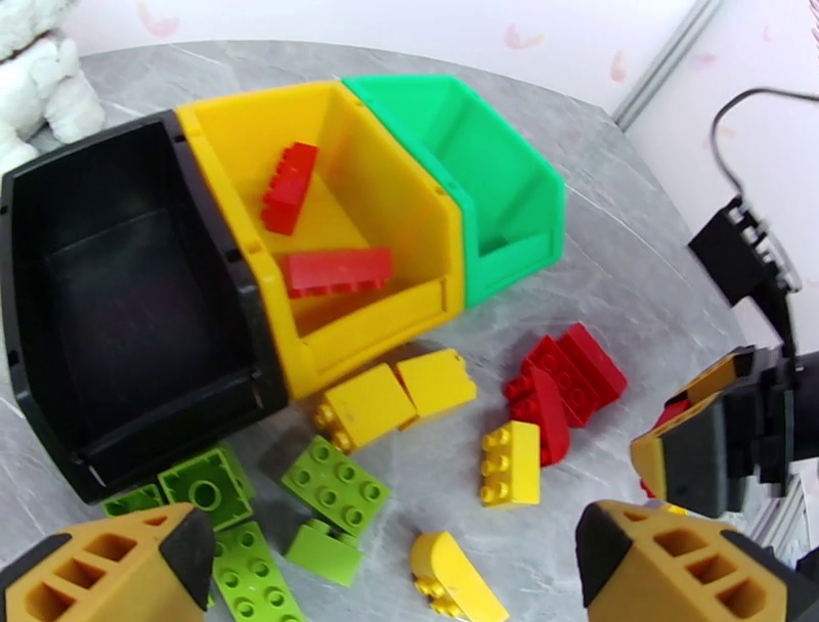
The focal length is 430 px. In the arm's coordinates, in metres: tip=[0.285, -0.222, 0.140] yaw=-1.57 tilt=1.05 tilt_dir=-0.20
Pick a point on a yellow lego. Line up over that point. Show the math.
Yellow lego: pixel (510, 470)
Going straight down, the gripper lands at: (325, 538)
Offset right in the picture ≈ 0.102 m
Offset up in the picture ≈ 0.038 m
Picture right, in the arm's axes = (cos(yaw), sin(yaw)) = (cos(-1.57), sin(-1.57)) = (0.001, -1.000)
Picture up, in the arm's axes = (-sin(yaw), cos(yaw)) = (1.000, 0.001)
Move = offset right × picture right + offset up × picture up = 0.102 × (0.001, -1.000) + 0.038 × (1.000, 0.001) = (0.038, -0.102) m
Goal = tip + move = (0.285, -0.222) + (0.038, -0.102) = (0.323, -0.324) m
Distance to move = √(0.038² + (-0.102)²) = 0.109 m
Lined up before moving (within 0.02 m)? 0.109 ≥ 0.02, so no
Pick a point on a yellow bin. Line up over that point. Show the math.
Yellow bin: pixel (371, 197)
Going straight down, the gripper lands at: (325, 538)
Offset right in the picture ≈ 0.014 m
Offset up in the picture ≈ 0.208 m
Picture right, in the arm's axes = (cos(yaw), sin(yaw)) = (cos(-1.57), sin(-1.57)) = (0.001, -1.000)
Picture up, in the arm's axes = (-sin(yaw), cos(yaw)) = (1.000, 0.001)
Move = offset right × picture right + offset up × picture up = 0.014 × (0.001, -1.000) + 0.208 × (1.000, 0.001) = (0.208, -0.014) m
Goal = tip + move = (0.285, -0.222) + (0.208, -0.014) = (0.493, -0.236) m
Distance to move = √(0.208² + (-0.014)²) = 0.208 m
Lined up before moving (within 0.02 m)? 0.208 ≥ 0.02, so no
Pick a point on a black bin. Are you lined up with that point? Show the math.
Black bin: pixel (140, 348)
Going straight down, the gripper lands at: (325, 538)
Offset right in the picture ≈ -0.111 m
Offset up in the picture ≈ 0.090 m
Picture right, in the arm's axes = (cos(yaw), sin(yaw)) = (cos(-1.57), sin(-1.57)) = (0.001, -1.000)
Picture up, in the arm's axes = (-sin(yaw), cos(yaw)) = (1.000, 0.001)
Move = offset right × picture right + offset up × picture up = -0.111 × (0.001, -1.000) + 0.090 × (1.000, 0.001) = (0.090, 0.111) m
Goal = tip + move = (0.285, -0.222) + (0.090, 0.111) = (0.375, -0.111) m
Distance to move = √(0.090² + 0.111²) = 0.143 m
Lined up (within 0.02 m)? 0.143 ≥ 0.02, so no
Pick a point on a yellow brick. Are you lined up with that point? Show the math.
Yellow brick: pixel (362, 409)
Going straight down, the gripper lands at: (325, 538)
Offset right in the picture ≈ 0.016 m
Offset up in the picture ≈ 0.065 m
Picture right, in the arm's axes = (cos(yaw), sin(yaw)) = (cos(-1.57), sin(-1.57)) = (0.001, -1.000)
Picture up, in the arm's axes = (-sin(yaw), cos(yaw)) = (1.000, 0.001)
Move = offset right × picture right + offset up × picture up = 0.016 × (0.001, -1.000) + 0.065 × (1.000, 0.001) = (0.065, -0.016) m
Goal = tip + move = (0.285, -0.222) + (0.065, -0.016) = (0.350, -0.238) m
Distance to move = √(0.065² + (-0.016)²) = 0.067 m
Lined up (within 0.02 m)? 0.067 ≥ 0.02, so no
